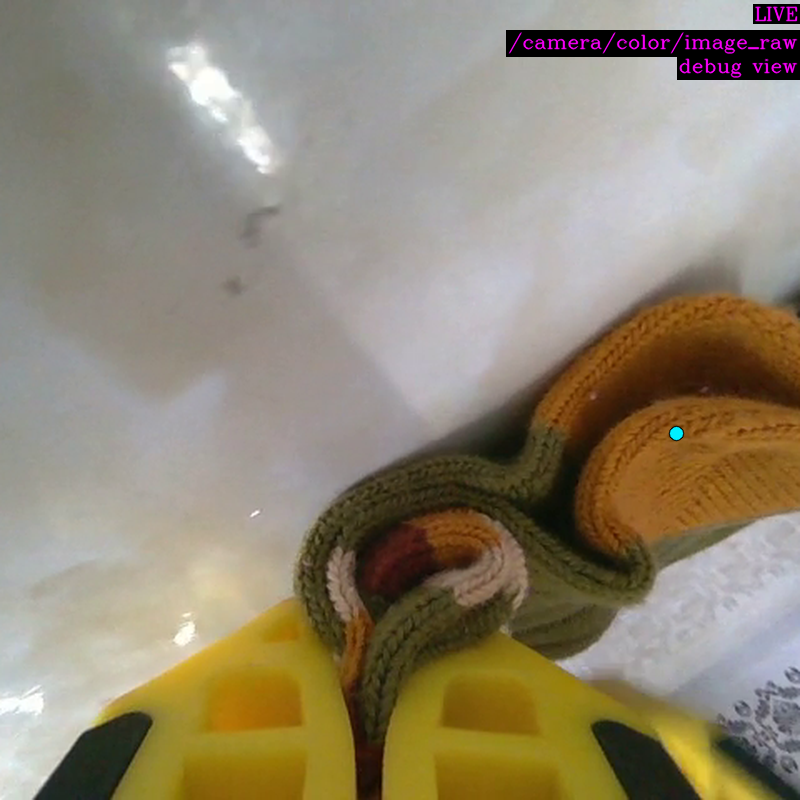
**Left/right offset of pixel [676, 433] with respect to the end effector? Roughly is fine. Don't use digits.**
right four centimetres

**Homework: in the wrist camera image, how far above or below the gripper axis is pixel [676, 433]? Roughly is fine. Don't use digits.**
up three centimetres

